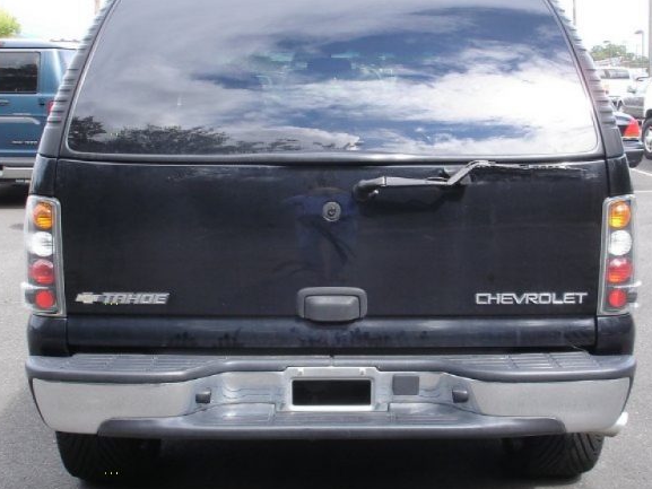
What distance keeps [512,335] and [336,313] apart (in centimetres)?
61

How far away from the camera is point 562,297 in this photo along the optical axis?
368cm

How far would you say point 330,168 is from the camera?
11.8 ft

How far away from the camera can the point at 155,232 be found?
3663 millimetres

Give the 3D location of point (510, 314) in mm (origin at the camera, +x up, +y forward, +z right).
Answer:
(-241, 3682, 635)

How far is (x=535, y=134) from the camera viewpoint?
145 inches

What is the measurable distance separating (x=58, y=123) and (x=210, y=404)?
1124mm

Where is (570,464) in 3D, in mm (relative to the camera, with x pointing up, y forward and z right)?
(-911, 4416, 1009)

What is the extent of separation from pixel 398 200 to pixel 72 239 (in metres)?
1.12

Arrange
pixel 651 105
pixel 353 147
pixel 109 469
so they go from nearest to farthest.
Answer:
pixel 353 147, pixel 109 469, pixel 651 105

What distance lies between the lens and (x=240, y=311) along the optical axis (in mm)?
3675

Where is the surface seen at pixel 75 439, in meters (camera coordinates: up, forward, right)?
(-0.76, 4.18, -0.98)

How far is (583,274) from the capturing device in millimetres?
3677

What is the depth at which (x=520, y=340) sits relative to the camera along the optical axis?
367 cm

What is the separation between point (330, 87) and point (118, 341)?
1147 millimetres

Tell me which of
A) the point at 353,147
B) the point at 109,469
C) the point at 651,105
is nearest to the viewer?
the point at 353,147

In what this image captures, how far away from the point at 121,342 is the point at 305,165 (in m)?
0.88

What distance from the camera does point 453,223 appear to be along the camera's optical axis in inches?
143

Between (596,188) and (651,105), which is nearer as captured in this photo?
(596,188)

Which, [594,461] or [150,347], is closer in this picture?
[150,347]

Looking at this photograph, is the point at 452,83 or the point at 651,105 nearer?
the point at 452,83

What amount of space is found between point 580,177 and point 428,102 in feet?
1.90

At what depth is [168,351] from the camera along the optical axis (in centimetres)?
370
